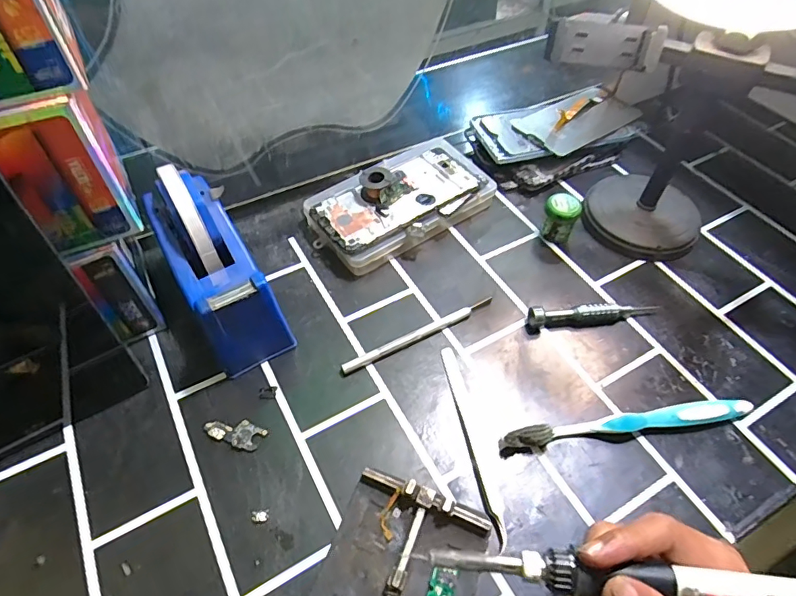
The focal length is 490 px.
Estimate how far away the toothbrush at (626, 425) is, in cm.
34.5
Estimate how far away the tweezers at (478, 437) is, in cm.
34.3
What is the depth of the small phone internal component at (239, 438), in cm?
34.5
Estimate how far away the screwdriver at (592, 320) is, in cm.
40.7
